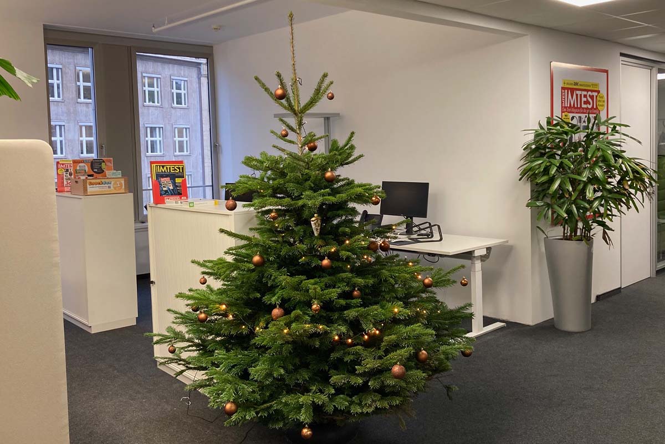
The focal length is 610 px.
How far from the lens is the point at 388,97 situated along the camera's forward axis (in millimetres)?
5773

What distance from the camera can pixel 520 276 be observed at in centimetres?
508

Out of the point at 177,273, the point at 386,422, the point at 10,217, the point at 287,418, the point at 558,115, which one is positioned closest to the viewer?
the point at 10,217

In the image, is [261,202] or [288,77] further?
[288,77]

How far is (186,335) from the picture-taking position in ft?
12.1

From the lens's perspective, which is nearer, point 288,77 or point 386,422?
point 386,422

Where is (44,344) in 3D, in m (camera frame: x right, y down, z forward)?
(-0.83, 0.35, 1.77)

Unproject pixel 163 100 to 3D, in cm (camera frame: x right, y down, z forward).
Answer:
(-207, -149, 750)

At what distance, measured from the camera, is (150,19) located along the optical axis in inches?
246

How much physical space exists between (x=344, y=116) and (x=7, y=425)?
4866 mm

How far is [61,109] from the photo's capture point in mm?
6789

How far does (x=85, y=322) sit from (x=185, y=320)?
278 cm

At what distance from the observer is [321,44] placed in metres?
6.31

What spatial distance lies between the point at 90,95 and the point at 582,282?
554 centimetres

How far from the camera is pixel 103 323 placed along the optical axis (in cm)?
517

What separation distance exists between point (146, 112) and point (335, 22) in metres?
2.67

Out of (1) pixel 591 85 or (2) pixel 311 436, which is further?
(1) pixel 591 85

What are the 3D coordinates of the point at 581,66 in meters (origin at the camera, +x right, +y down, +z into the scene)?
(2.22, -1.38, 5.46)

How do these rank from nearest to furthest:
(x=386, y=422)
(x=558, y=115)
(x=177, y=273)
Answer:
(x=386, y=422) → (x=177, y=273) → (x=558, y=115)

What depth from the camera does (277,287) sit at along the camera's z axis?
2604 millimetres

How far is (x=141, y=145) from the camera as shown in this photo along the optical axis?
7.35 meters

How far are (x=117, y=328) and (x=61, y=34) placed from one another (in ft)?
11.2

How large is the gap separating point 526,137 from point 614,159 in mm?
679
